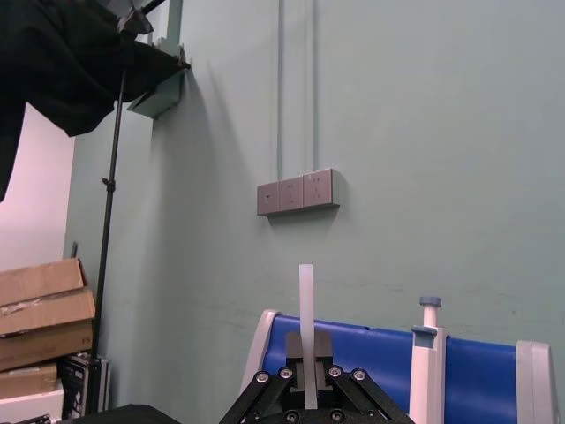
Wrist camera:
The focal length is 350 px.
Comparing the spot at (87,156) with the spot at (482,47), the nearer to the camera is the spot at (482,47).
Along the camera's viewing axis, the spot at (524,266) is 23 inches out.
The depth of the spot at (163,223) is 58 inches.
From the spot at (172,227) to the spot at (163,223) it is 3 inches.
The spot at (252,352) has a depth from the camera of 17 inches.
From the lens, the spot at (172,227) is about 56 inches away.
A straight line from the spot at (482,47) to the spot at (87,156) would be 93 inches long.
